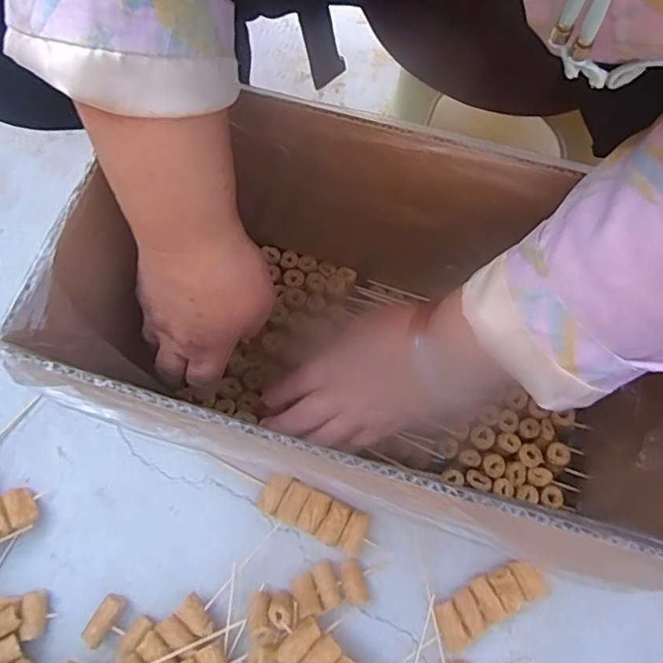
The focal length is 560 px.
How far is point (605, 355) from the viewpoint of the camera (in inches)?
10.56

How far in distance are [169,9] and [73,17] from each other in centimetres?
3.7

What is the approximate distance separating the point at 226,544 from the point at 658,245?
479mm

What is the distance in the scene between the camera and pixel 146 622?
1.804 ft

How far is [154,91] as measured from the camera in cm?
23.9

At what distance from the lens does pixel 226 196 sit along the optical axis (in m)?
0.287

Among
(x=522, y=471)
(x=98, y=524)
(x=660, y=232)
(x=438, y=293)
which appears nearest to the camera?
(x=660, y=232)

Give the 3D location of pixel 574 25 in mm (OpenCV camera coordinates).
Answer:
(81, -102, 168)

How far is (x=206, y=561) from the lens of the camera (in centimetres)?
56.6

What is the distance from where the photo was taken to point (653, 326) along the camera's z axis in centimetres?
24.1

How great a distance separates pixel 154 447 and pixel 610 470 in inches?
16.90

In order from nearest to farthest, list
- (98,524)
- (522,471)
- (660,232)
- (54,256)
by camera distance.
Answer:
(660,232) → (54,256) → (522,471) → (98,524)

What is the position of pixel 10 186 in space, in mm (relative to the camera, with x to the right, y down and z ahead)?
(-387, -182, 705)

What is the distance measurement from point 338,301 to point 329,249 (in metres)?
0.051

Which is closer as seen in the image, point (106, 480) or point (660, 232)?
point (660, 232)

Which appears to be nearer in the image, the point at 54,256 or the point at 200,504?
the point at 54,256

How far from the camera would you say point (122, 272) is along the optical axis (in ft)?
1.201

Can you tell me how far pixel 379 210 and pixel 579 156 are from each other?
0.861 ft

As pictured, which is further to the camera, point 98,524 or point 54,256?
point 98,524

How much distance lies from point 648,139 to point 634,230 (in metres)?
0.046

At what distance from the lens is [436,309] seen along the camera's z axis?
1.246 ft

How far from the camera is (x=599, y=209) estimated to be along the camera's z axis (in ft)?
0.796

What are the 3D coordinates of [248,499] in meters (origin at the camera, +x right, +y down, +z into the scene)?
(-0.077, 0.158, 0.582)
